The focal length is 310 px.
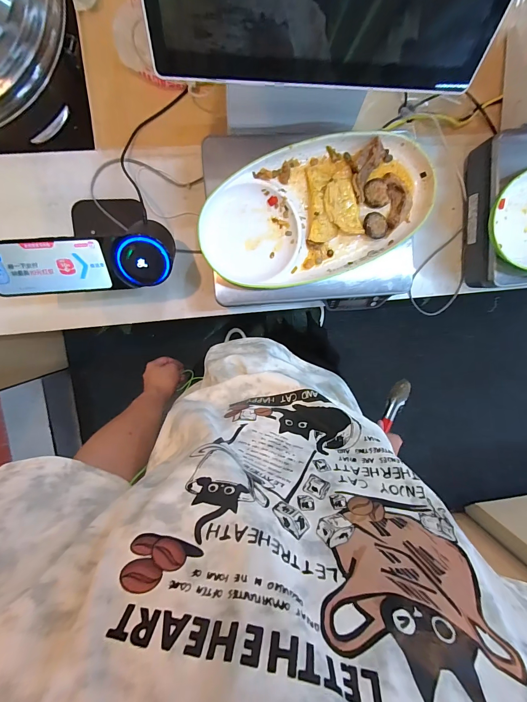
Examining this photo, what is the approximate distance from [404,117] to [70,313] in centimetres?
70.9

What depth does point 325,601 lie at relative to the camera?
17.5cm

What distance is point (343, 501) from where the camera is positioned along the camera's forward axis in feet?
0.81

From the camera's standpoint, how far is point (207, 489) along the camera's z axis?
0.22 meters

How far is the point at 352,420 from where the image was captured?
324mm

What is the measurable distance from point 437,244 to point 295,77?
47.7 centimetres

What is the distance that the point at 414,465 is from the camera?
4.771 feet

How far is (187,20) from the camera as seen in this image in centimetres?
65.0

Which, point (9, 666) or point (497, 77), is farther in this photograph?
point (497, 77)

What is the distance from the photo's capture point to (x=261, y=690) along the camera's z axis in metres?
0.13

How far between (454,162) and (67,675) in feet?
2.63

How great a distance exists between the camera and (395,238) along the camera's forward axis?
49.8 centimetres

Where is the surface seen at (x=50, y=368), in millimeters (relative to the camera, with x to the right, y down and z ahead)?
(-700, 56, 1025)

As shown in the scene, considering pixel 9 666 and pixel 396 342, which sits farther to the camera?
pixel 396 342

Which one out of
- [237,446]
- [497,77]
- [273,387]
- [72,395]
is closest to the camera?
[237,446]

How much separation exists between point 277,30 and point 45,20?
448 mm

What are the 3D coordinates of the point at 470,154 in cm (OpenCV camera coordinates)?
(38.1, -36.2, 57.4)

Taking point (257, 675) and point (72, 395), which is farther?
point (72, 395)

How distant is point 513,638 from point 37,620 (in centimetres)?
25.5

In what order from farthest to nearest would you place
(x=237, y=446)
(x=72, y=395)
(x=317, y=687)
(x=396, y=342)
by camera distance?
(x=396, y=342)
(x=72, y=395)
(x=237, y=446)
(x=317, y=687)

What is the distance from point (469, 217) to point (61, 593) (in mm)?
755

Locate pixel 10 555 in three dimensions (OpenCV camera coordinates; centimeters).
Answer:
(-18.5, 15.0, 22.8)

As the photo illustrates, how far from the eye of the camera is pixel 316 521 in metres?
0.23
